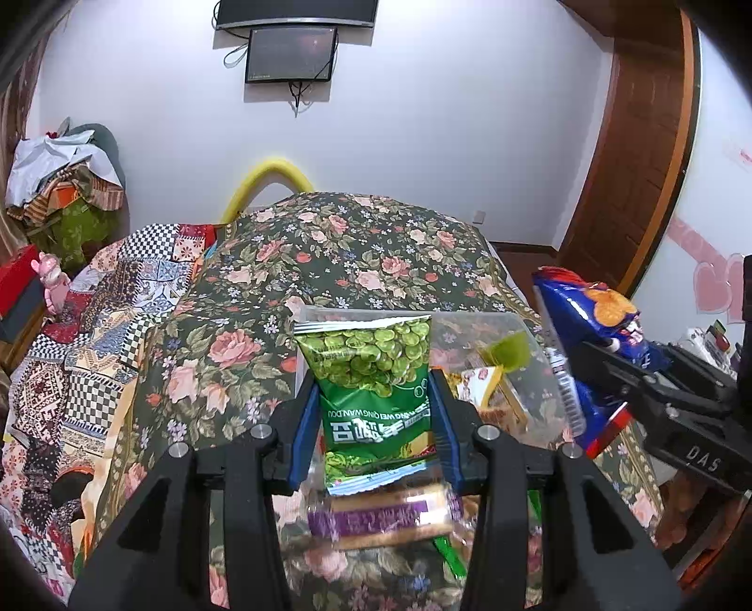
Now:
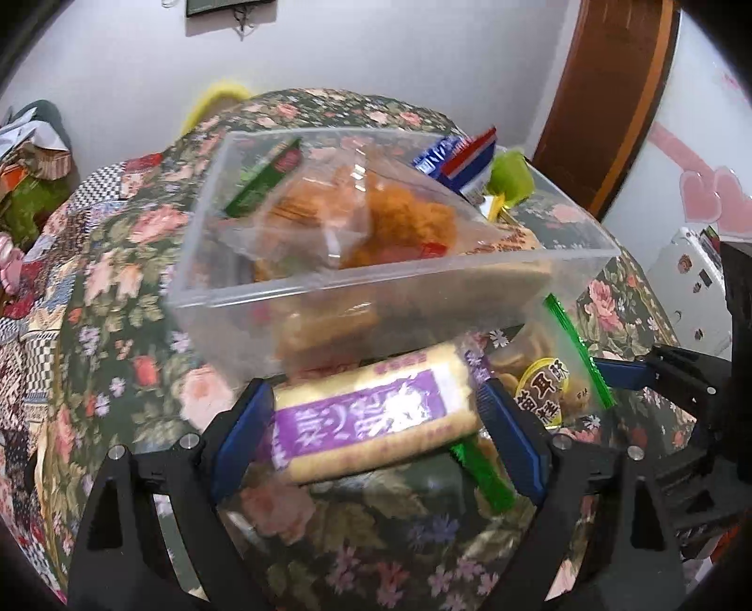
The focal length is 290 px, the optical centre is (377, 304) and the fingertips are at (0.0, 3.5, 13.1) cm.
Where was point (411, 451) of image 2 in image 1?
[408, 540]
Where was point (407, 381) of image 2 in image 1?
[411, 504]
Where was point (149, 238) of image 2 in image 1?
[228, 360]
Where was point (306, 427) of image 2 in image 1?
[352, 522]
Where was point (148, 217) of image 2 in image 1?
[225, 338]
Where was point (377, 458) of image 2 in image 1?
[388, 541]
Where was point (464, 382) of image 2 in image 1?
[444, 507]
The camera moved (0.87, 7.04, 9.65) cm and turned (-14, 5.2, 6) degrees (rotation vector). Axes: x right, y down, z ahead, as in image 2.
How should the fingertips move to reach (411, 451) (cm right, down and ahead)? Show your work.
In image 1: (408, 540)
Lens distortion: too large to triangulate
Depth ≈ 11.3 cm
Right of the camera ≈ 1.5 cm
Down from the camera ≈ 6.4 cm
Offset = (right, down, depth) - fingertips = (1.5, 6.4, 11.3) - (0.0, 3.5, 13.1) = (1.5, 2.9, -1.8) cm
Between the fingers? no
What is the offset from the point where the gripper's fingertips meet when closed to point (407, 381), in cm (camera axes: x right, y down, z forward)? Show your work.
In image 1: (411, 504)
Lens distortion: too large to triangulate
Depth ≈ 11.9 cm
Right of the camera ≈ 1.3 cm
Down from the camera ≈ 3.3 cm
Offset = (right, down, depth) - fingertips = (1.3, 3.3, 11.9) - (0.0, 3.5, 13.1) = (1.3, -0.2, -1.2) cm
Between the fingers? yes
